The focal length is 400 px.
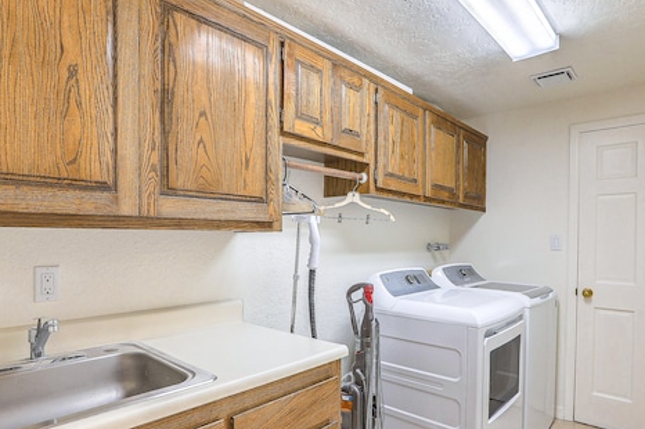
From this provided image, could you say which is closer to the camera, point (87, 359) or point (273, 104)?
point (87, 359)

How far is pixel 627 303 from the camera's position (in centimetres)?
266

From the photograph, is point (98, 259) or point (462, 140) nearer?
point (98, 259)

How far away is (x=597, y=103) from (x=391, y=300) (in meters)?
2.09

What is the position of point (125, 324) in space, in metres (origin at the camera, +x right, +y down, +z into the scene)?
(-0.72, 0.40, 1.43)

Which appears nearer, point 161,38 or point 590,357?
point 161,38

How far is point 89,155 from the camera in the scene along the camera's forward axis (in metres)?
1.09

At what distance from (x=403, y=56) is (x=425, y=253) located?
5.09 feet

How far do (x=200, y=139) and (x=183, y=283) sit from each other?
0.65m

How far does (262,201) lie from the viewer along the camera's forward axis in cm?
150

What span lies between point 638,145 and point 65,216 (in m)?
3.25

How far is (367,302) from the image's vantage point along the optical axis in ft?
6.83

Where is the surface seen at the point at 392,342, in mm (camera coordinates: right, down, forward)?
(385, 709, 2158)

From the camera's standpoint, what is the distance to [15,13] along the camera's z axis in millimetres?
991

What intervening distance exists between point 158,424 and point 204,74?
104 cm

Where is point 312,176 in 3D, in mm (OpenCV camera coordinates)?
(-58, -205, 2254)

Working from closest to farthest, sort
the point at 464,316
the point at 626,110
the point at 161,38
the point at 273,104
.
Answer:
the point at 161,38 → the point at 273,104 → the point at 464,316 → the point at 626,110

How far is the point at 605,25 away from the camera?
195cm

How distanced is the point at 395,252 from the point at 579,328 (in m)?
1.44

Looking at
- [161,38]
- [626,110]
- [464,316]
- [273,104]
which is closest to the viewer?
[161,38]

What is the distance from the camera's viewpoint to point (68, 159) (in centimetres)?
105

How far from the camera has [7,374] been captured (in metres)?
1.09

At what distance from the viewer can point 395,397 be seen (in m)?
2.11
